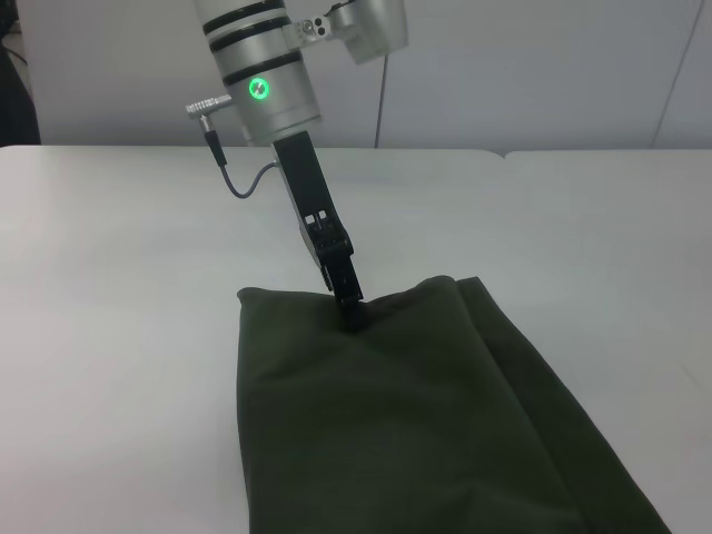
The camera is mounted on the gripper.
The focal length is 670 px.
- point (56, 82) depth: 76 cm
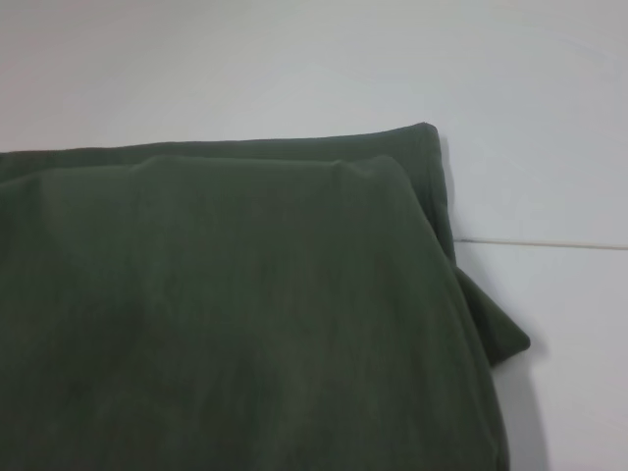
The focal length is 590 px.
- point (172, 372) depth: 24 cm
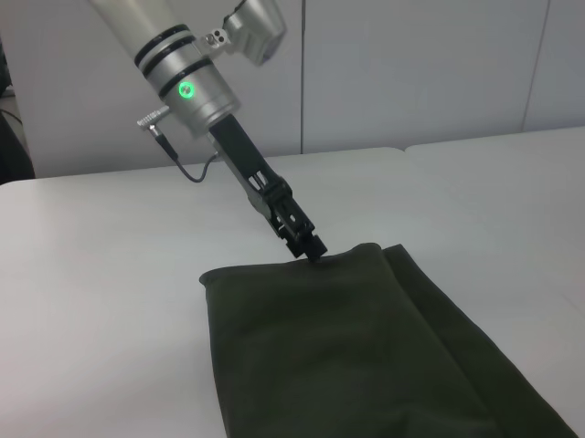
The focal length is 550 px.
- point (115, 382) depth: 45 cm
